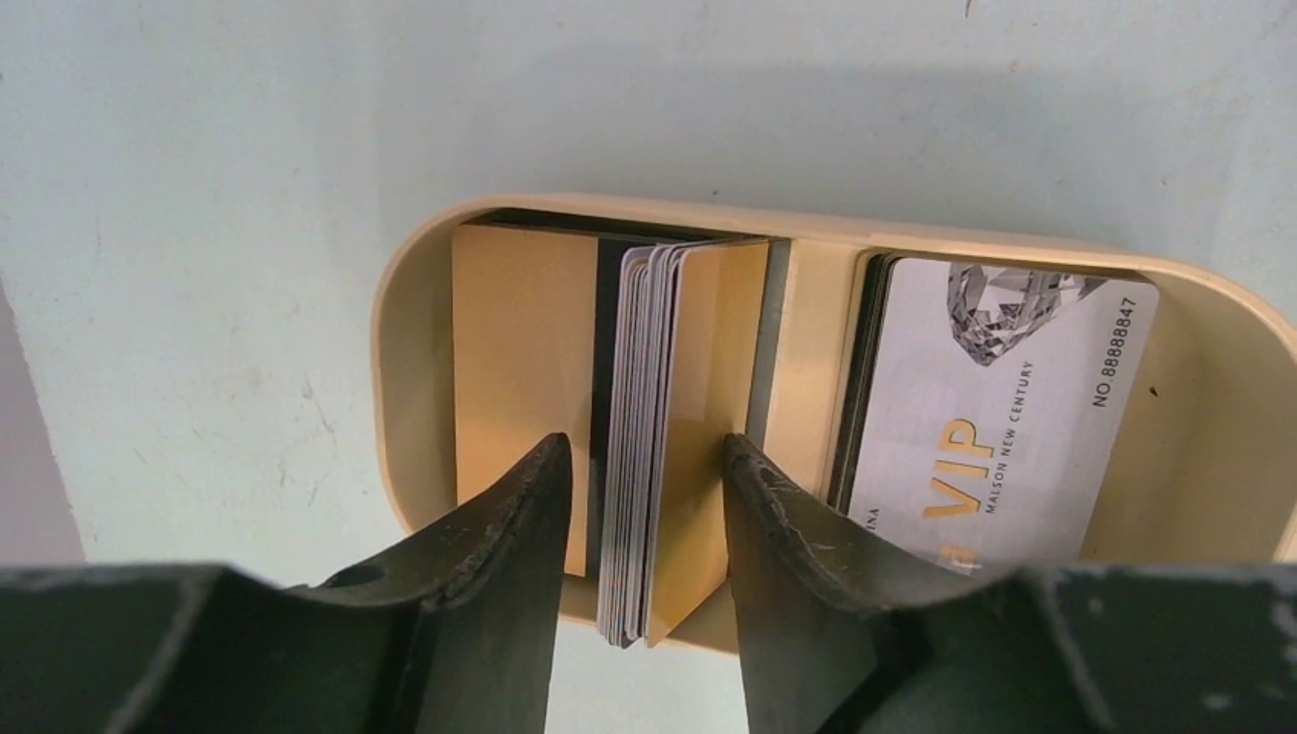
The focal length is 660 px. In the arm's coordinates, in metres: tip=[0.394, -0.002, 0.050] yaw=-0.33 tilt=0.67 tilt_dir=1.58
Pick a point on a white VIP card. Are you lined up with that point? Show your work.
White VIP card: at (996, 398)
Where the gripper would land if lowered vertically: (645, 447)
Error right in the image ≈ 0.077 m
Error up in the image ≈ 0.009 m
Image right, in the arm's axes = (cos(yaw), sin(yaw)) = (cos(-0.33), sin(-0.33)) = (0.946, -0.324)
Image up, in the arm's axes = (-sin(yaw), cos(yaw)) = (0.324, 0.946)
Move = error right × image right + error up × image up = 0.077 × (0.946, -0.324) + 0.009 × (0.324, 0.946) = (0.076, -0.016) m
Target = tip + move = (0.394, -0.002) + (0.076, -0.016) = (0.470, -0.018) m
Distance to move = √(0.076² + (-0.016)²) = 0.078 m
Lined up (within 0.02 m)? 0.078 ≥ 0.02, so no
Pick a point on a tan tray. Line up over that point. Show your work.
Tan tray: at (413, 292)
Where the gripper would land if lowered vertically: (645, 447)
Error right in the image ≈ -0.057 m
Error up in the image ≈ 0.032 m
Image right, in the arm's axes = (cos(yaw), sin(yaw)) = (cos(-0.33), sin(-0.33)) = (0.946, -0.324)
Image up, in the arm's axes = (-sin(yaw), cos(yaw)) = (0.324, 0.946)
Move = error right × image right + error up × image up = -0.057 × (0.946, -0.324) + 0.032 × (0.324, 0.946) = (-0.044, 0.049) m
Target = tip + move = (0.394, -0.002) + (-0.044, 0.049) = (0.350, 0.047) m
Distance to move = √((-0.044)² + 0.049²) = 0.066 m
Lined up before moving (within 0.02 m)? 0.066 ≥ 0.02, so no
